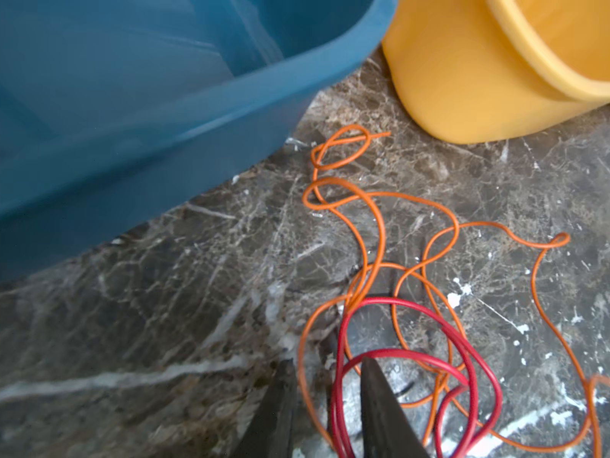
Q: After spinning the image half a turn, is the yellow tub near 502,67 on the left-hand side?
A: yes
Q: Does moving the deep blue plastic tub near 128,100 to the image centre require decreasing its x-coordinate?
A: no
